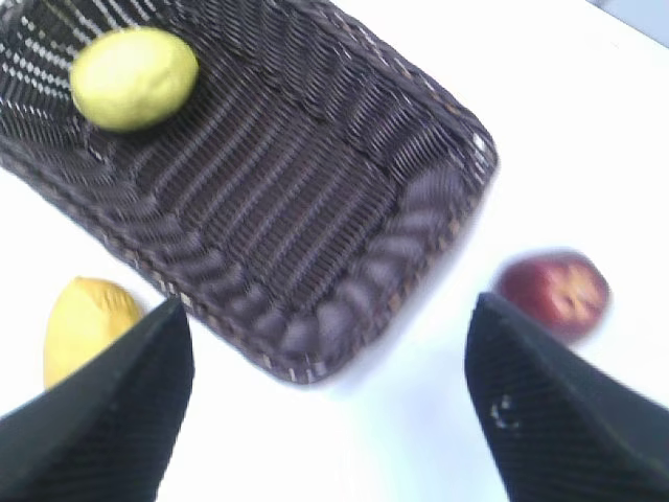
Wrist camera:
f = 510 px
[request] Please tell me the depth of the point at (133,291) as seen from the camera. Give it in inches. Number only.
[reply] 14.5
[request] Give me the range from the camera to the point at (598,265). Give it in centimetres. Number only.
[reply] 35.0
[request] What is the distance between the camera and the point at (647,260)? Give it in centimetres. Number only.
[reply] 34.8
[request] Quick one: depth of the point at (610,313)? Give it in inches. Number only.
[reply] 13.6
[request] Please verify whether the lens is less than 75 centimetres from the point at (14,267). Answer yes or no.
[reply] yes
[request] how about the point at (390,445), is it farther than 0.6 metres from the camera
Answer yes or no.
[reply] no
